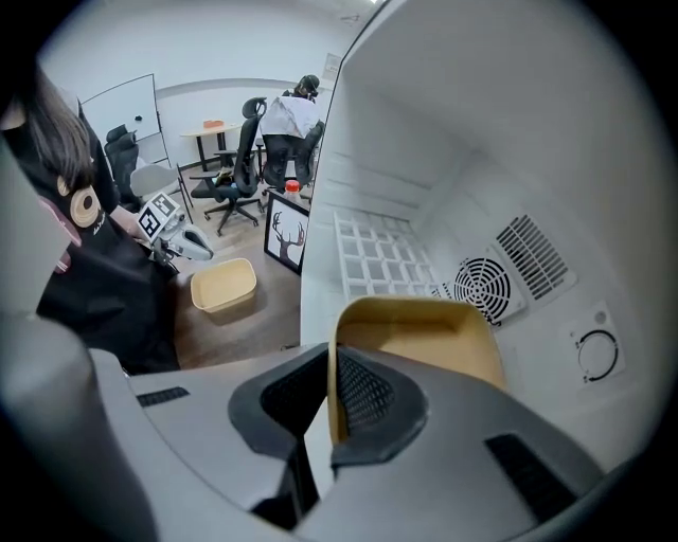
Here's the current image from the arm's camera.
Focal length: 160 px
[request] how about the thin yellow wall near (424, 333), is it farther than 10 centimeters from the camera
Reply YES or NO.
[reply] YES
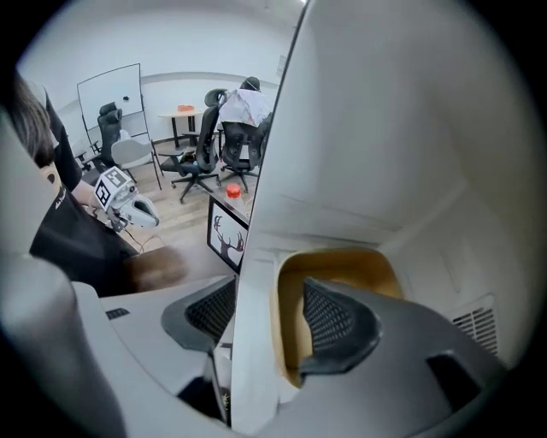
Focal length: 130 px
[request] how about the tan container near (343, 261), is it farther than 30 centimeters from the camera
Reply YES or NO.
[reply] NO
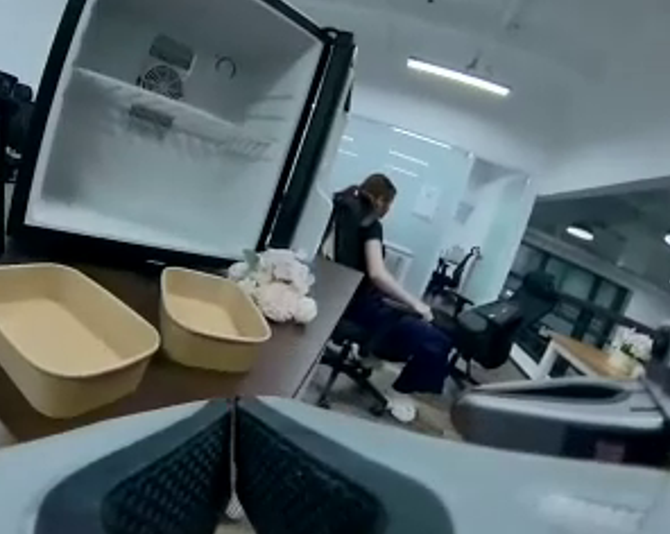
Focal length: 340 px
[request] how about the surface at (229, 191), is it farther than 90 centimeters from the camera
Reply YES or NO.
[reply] NO
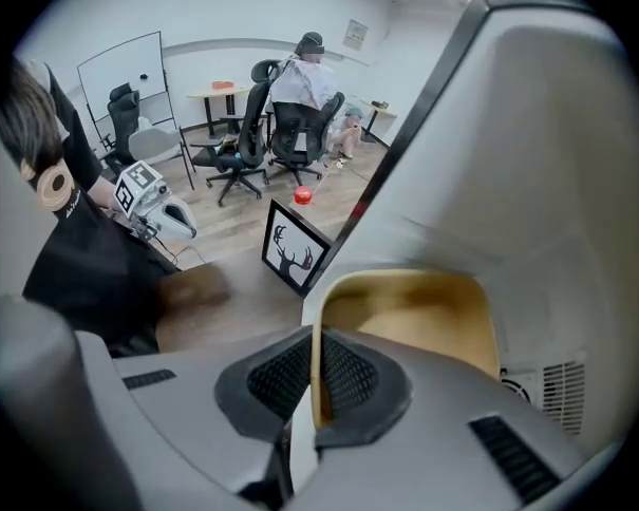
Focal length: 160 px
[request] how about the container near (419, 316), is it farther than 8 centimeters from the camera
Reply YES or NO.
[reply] YES
